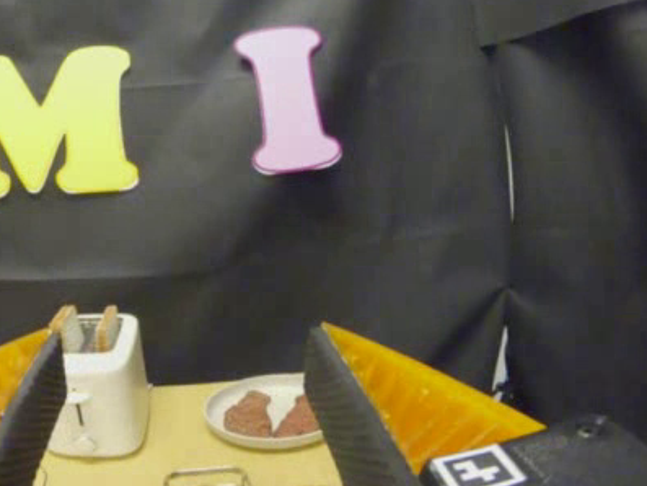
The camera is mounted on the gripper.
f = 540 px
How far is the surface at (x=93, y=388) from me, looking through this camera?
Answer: 53.8 centimeters
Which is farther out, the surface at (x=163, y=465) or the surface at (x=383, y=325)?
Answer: The surface at (x=383, y=325)
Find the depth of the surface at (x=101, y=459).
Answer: 56.7 centimeters
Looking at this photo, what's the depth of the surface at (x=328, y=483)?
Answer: 54.7 centimeters
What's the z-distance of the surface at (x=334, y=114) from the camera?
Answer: 93.7 centimeters
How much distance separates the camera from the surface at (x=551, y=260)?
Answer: 94.4 centimeters
